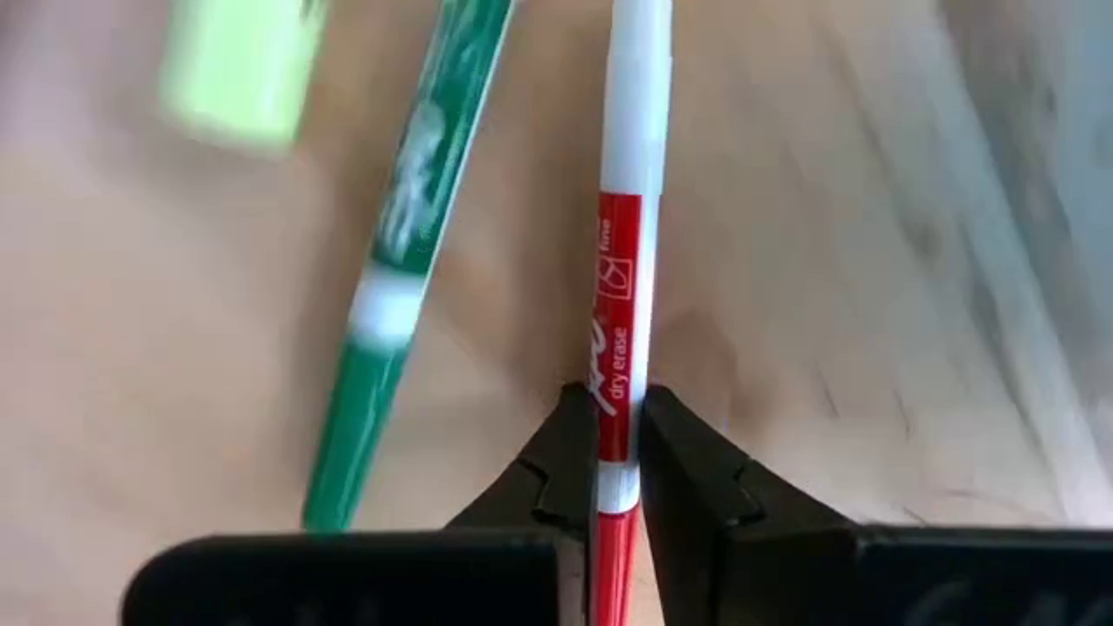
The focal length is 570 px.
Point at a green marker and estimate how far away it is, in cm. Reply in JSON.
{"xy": [470, 35], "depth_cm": 8.3}
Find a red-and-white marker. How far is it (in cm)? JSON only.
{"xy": [639, 59], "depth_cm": 8.3}
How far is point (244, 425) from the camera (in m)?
0.113
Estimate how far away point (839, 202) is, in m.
0.103
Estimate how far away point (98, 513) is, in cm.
11.8
